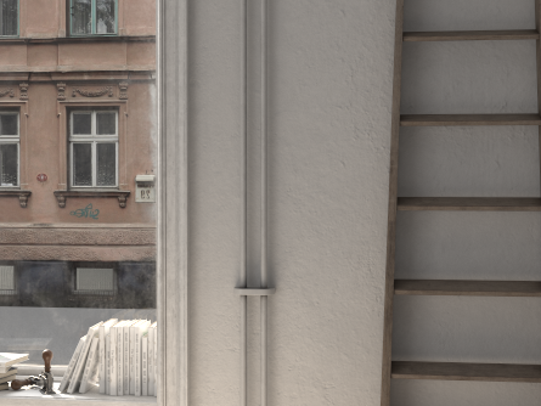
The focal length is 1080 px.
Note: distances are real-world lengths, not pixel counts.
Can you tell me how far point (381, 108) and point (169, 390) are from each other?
3.71 feet

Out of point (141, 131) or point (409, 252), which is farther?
point (141, 131)

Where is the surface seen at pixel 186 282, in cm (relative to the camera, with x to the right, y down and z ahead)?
(-27, 25, 343)

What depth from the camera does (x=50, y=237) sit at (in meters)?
4.05

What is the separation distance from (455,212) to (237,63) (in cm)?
83

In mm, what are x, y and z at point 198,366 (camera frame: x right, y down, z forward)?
(-232, 527, 3478)

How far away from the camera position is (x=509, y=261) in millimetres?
3354

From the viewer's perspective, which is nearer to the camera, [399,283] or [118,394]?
[399,283]

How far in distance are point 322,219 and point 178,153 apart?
1.66 ft

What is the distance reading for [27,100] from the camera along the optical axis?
4.04 meters

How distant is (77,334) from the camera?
4046mm

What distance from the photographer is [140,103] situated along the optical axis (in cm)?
399

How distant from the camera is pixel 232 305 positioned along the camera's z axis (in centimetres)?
346

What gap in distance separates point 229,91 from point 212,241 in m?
0.48

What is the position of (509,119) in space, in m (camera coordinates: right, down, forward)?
(0.72, -0.25, 3.25)

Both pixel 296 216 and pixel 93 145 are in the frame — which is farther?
pixel 93 145

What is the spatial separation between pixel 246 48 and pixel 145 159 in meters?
0.79

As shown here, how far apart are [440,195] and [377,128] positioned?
0.94ft

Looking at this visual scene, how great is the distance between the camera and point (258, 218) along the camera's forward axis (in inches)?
135

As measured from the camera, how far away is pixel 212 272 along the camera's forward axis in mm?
3463

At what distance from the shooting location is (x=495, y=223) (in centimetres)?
335
